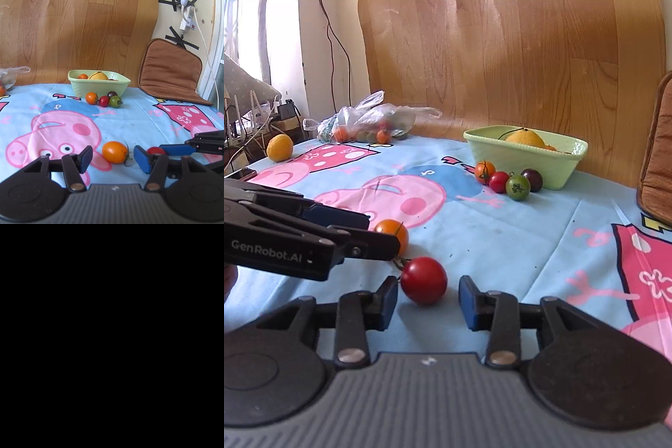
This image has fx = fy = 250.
[request] Out of the spot at pixel (410, 65) and the red tomato seen at (424, 280), which one is the farther away? Answer in a sentence.
[reply] The spot at pixel (410, 65) is more distant.
[request] So is the spot at pixel (502, 200) further from the camera than 5in, would you say?
[reply] Yes.
[request] what is distance of the spot at pixel (582, 263) to the camera
Answer in a sentence.
[reply] The spot at pixel (582, 263) sits about 7.0in away.
[request] How far away from the viewer does the spot at pixel (571, 157) sit? Tell me briefly.
[reply] Around 10.3in.
[request] Say the depth of the spot at pixel (323, 247). Answer in a sentence.
[reply] I'd say 4.1in.
